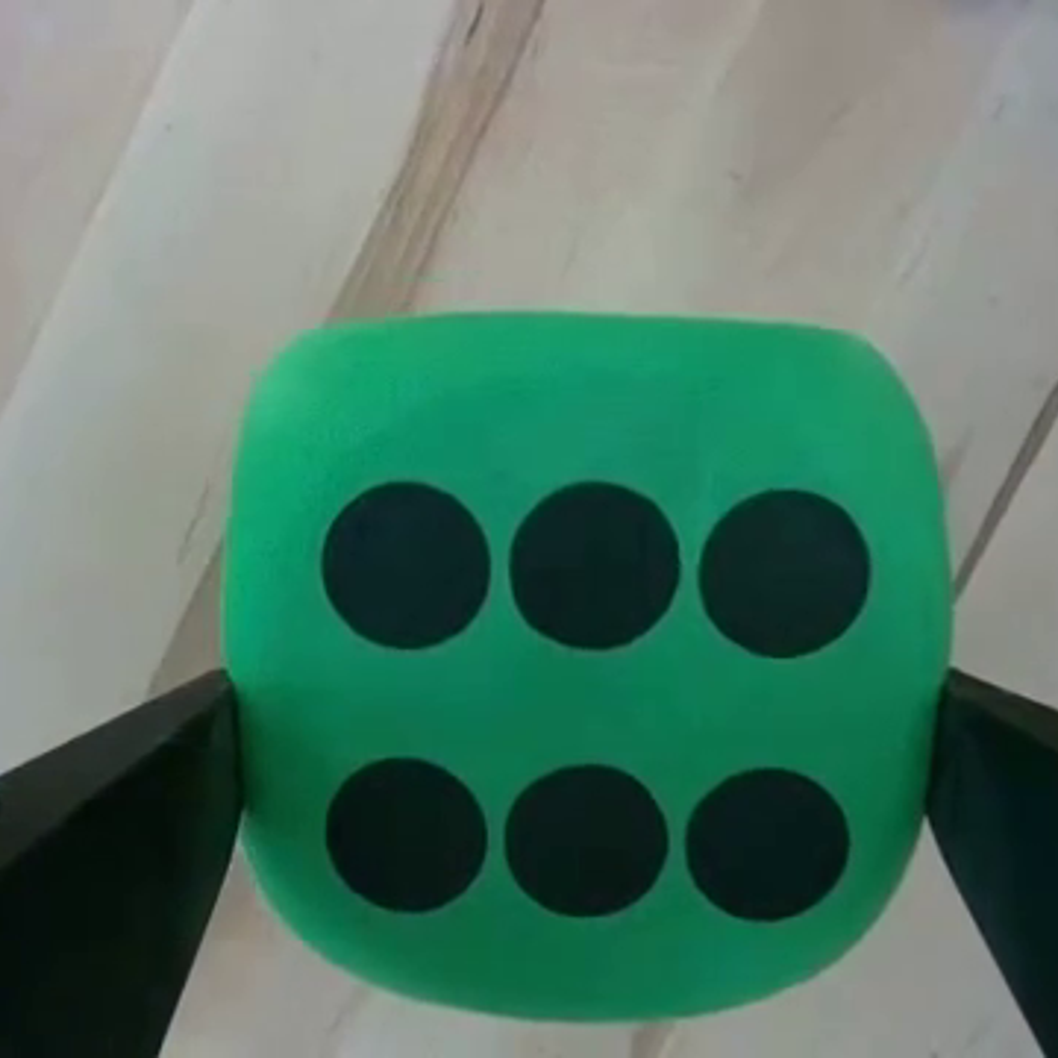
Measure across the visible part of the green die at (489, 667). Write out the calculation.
Physical span ≈ 7.4 cm
Opposite edges: (230, 667), (944, 667)
Apparent span = 944 − 230 = 714 px
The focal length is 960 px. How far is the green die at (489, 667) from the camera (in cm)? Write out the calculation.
Depth = focal length × physical span / apparent span = 960 × 7.4 / 714 = 9.9 cm
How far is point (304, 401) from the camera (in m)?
0.097
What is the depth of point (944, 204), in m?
0.176
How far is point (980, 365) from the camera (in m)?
0.180
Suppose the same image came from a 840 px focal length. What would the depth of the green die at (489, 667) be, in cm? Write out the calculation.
Depth = focal length × physical span / apparent span = 840 × 7.4 / 714 = 8.7 cm
